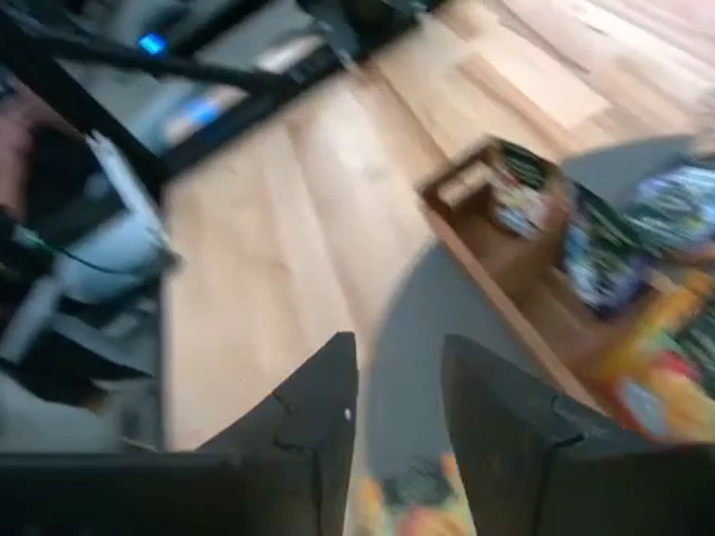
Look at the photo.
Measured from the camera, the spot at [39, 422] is 184.8 centimetres away.
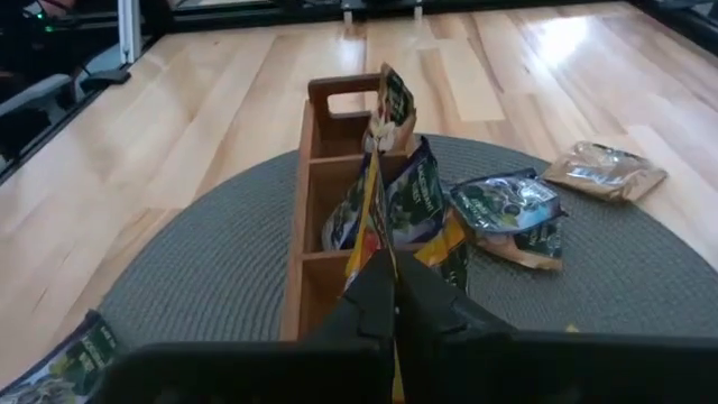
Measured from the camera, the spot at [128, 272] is 24.3 centimetres away.
